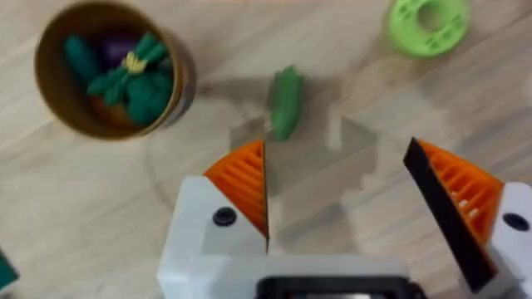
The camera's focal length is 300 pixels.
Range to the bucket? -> 359 mm
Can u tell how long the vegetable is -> 92 mm
